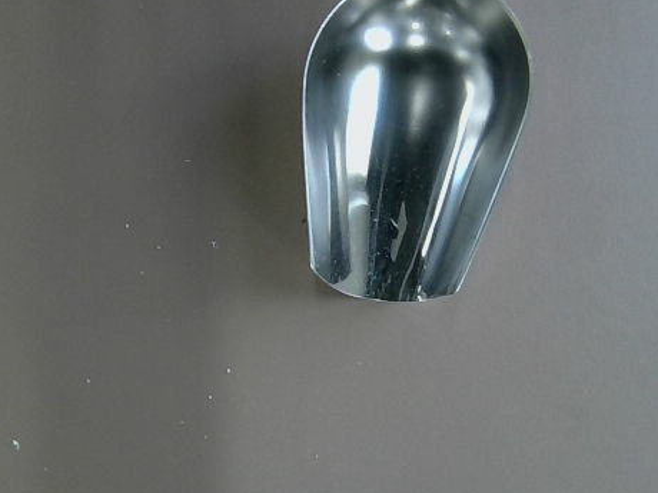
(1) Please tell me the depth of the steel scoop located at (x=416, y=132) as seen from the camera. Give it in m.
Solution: 0.297 metres
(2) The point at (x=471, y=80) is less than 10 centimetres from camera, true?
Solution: no
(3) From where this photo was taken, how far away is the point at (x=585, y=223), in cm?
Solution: 32.2 centimetres
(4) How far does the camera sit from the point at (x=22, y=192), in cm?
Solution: 32.3 centimetres
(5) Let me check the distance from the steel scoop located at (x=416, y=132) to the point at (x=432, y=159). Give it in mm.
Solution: 14 millimetres
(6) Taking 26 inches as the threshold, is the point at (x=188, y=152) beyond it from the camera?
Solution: no
